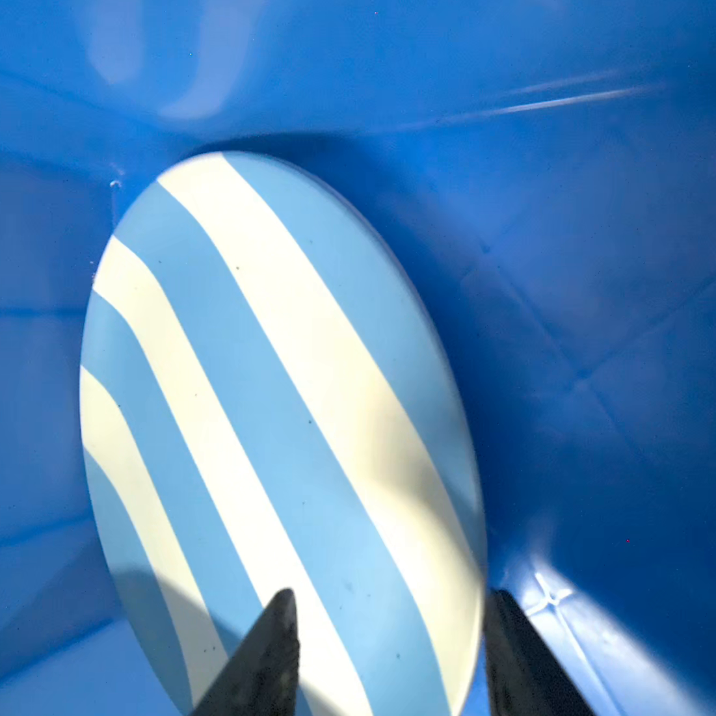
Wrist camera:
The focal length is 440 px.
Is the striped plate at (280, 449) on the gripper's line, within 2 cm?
nope
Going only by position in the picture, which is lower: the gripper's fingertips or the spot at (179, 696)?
the spot at (179, 696)
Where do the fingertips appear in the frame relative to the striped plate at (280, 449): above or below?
below
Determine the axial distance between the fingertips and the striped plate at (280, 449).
5.0 cm
